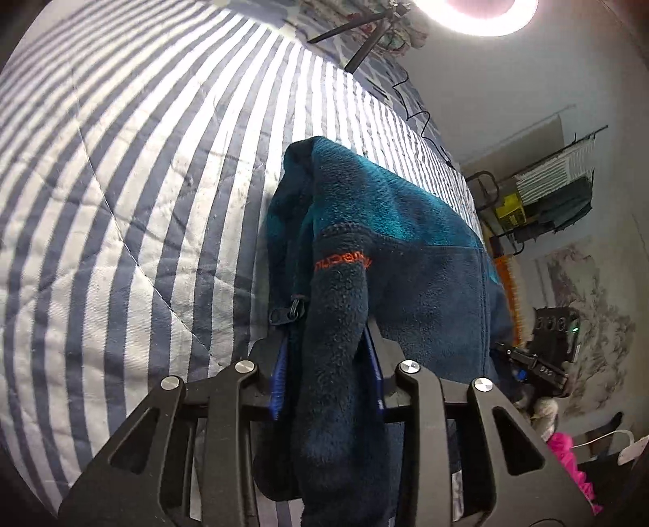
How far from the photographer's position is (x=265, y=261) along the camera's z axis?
0.495 ft

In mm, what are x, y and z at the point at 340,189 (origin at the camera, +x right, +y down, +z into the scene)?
(7, -33, 115)

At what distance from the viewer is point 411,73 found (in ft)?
4.281

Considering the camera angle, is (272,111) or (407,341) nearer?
(407,341)

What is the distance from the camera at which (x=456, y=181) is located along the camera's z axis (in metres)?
0.603

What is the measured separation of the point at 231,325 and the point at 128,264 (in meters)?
0.064

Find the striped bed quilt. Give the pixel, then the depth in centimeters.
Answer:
[121, 202], 9.9 centimeters

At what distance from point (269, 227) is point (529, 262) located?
13.407 feet

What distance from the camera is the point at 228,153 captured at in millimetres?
156

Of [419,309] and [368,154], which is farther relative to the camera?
[368,154]

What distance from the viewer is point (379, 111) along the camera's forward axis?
1.312 feet

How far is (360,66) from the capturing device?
528 mm

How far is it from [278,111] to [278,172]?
80mm

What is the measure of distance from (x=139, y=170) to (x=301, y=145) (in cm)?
10.0

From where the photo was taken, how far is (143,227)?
4.16 inches

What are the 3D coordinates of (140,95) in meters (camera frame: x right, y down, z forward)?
(-0.134, -0.119, 0.116)

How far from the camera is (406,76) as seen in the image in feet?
3.569

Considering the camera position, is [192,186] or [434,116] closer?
[192,186]
